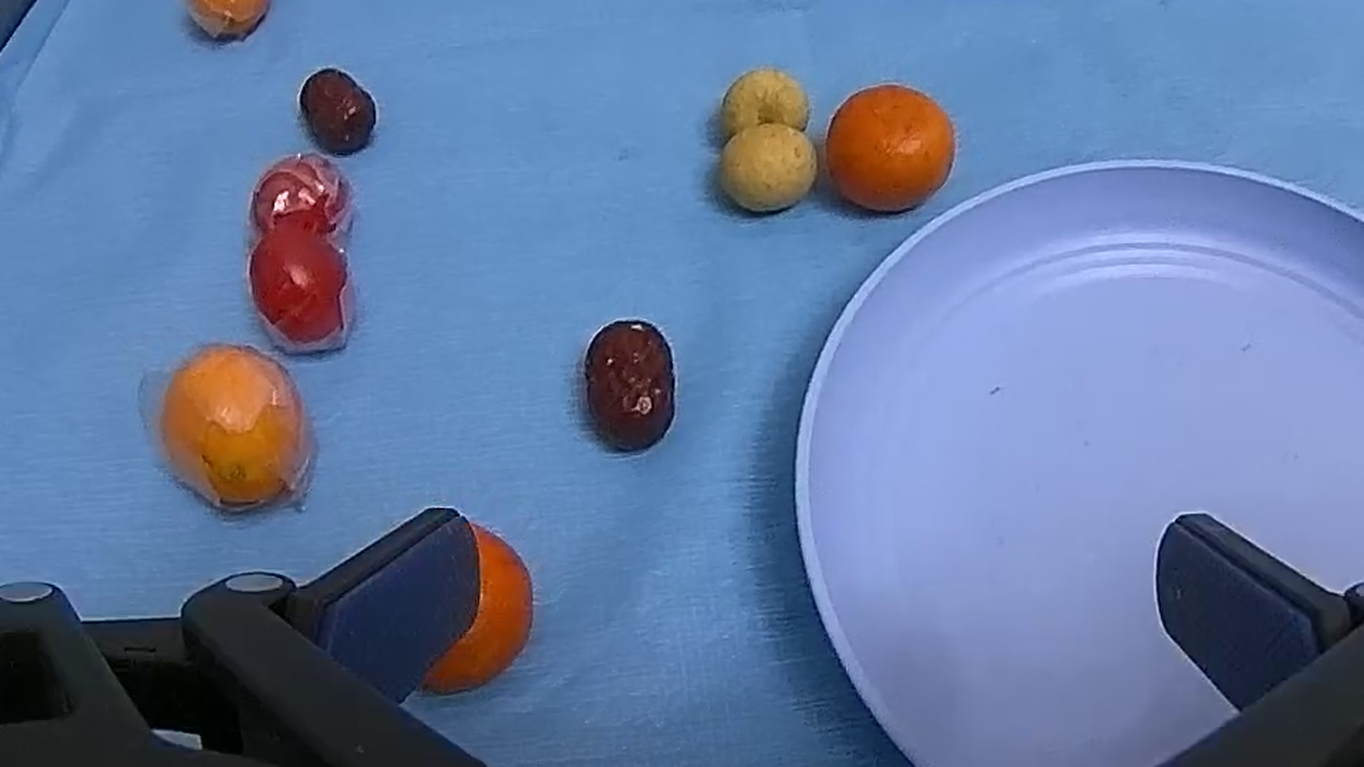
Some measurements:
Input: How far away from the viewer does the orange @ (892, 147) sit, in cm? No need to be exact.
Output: Its depth is about 31 centimetres.
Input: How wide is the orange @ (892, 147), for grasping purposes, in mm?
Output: 38 millimetres
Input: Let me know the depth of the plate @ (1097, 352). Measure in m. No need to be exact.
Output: 0.28 metres or so.
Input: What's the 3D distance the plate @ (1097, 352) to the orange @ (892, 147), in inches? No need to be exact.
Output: roughly 3 inches
